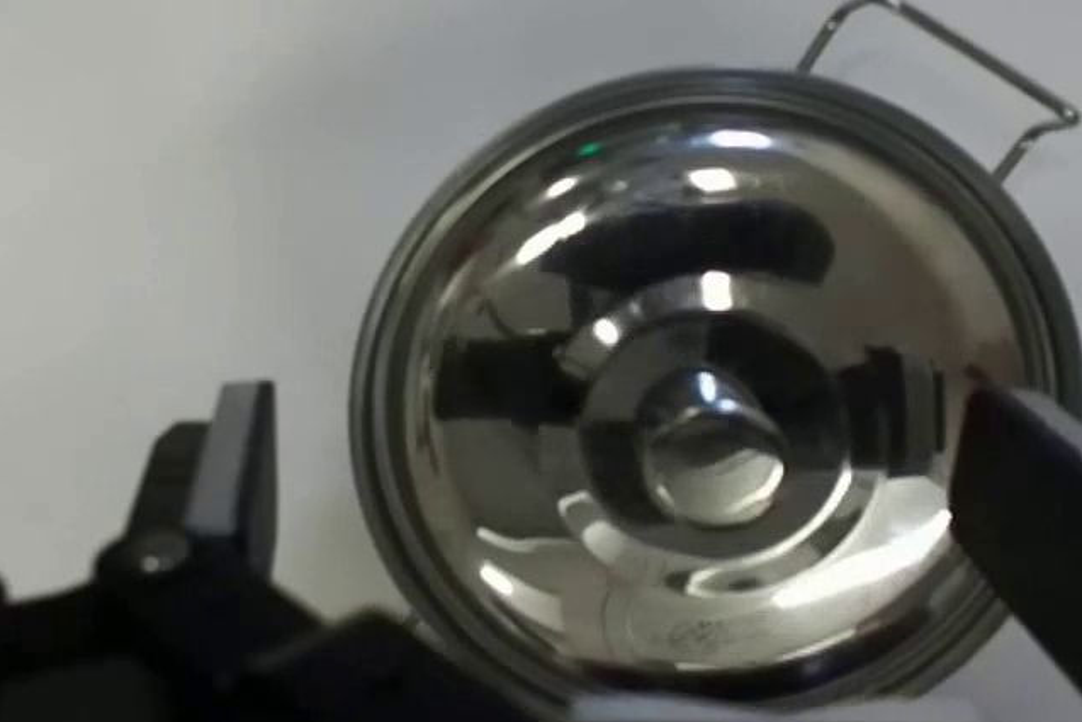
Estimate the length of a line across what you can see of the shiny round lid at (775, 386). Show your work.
True size: about 9.6 cm
Edge pixels: (356, 377), (1081, 394)
Apparent size = sqrt((1081 - 356)^2 + (394 - 377)^2) = 725 px
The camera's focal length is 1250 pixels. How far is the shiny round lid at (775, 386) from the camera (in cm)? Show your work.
Distance = focal length * true size / apparent size = 1250 * 9.6 / 725 = 16.6 cm
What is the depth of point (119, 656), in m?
0.11
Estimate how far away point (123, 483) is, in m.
0.24
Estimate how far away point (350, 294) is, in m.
0.22
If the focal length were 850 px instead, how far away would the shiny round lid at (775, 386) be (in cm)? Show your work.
Distance = focal length * true size / apparent size = 850 * 9.6 / 725 = 11.3 cm
